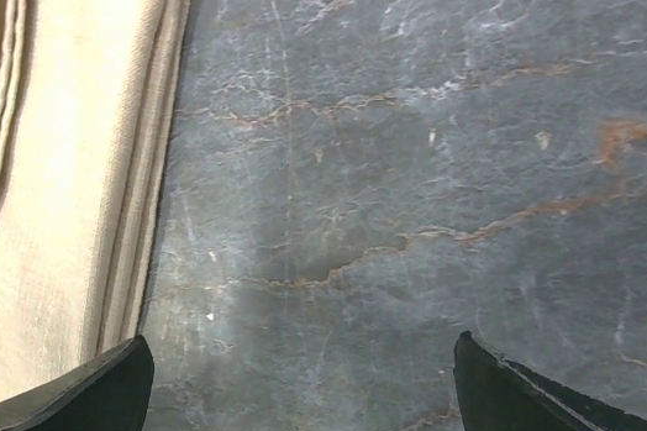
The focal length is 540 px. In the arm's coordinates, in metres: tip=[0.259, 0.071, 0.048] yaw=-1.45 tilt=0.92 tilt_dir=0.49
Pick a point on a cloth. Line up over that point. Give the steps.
Cloth: pixel (38, 75)
Where the gripper would land: (353, 331)
Offset right in the picture ~ -0.149 m
Offset up in the picture ~ 0.109 m
Picture right, in the arm's axes = (cos(yaw), sin(yaw)) = (cos(-1.45), sin(-1.45)) = (0.121, -0.993)
Picture up, in the arm's axes = (-sin(yaw), cos(yaw)) = (0.993, 0.121)
Move = offset right * picture right + offset up * picture up = -0.149 * (0.121, -0.993) + 0.109 * (0.993, 0.121) = (0.090, 0.161) m
New position = tip + move = (0.259, 0.071) + (0.090, 0.161) = (0.349, 0.232) m
Distance to move = sqrt(0.090**2 + 0.161**2) = 0.184 m
Lined up already (within 0.02 m)? 0.184 >= 0.02, so no
